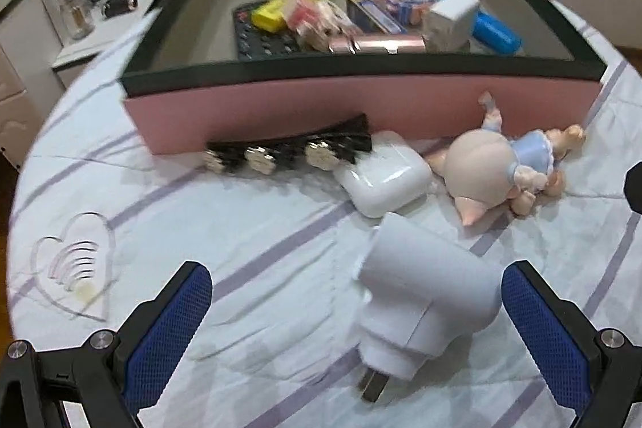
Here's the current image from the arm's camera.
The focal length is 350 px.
(1) How far from the camera would you say the blue dress is?
Solution: roughly 15.6 centimeters
(2) open gripper how much for the glossy white rounded earbud case?
Solution: roughly 4.1 centimeters
